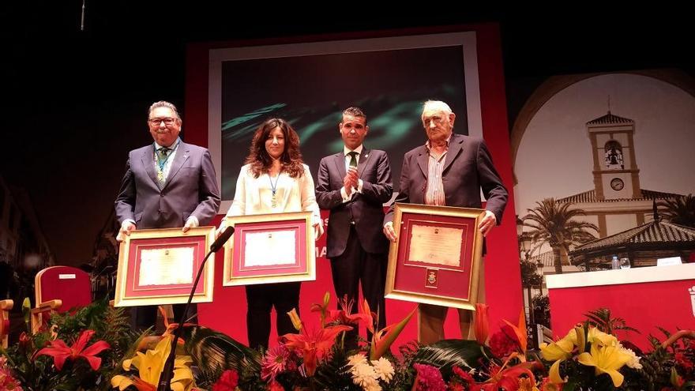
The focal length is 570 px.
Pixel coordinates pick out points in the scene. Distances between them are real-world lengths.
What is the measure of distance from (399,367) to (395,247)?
123 cm

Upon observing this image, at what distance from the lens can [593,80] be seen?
5.80 meters

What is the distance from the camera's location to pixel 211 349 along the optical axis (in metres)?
1.58

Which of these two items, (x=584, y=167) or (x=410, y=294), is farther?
(x=584, y=167)

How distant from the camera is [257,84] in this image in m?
5.49

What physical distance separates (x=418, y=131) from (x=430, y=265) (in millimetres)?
2749

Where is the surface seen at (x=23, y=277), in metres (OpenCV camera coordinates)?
(-3.46, 0.88, 6.09)

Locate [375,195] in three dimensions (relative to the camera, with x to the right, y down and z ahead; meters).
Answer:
(0.15, 0.00, 3.13)

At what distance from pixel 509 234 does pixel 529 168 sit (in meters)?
1.15

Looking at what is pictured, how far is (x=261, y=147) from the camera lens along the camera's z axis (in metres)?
3.23

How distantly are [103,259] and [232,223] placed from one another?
3542mm

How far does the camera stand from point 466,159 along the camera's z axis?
9.86 feet

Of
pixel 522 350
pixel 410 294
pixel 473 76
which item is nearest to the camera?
pixel 522 350

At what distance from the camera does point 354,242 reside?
3.14 metres

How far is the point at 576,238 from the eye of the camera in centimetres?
564

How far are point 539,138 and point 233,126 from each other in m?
3.04

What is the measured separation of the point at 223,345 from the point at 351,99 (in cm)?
405

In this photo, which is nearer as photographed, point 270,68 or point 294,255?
point 294,255

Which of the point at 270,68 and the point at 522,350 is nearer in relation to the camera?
the point at 522,350

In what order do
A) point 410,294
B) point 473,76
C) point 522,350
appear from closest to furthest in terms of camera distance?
point 522,350
point 410,294
point 473,76

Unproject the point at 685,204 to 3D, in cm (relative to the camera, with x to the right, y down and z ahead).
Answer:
(333, 9, 562)

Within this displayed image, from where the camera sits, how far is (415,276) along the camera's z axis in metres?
2.68

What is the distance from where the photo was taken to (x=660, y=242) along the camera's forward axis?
557cm
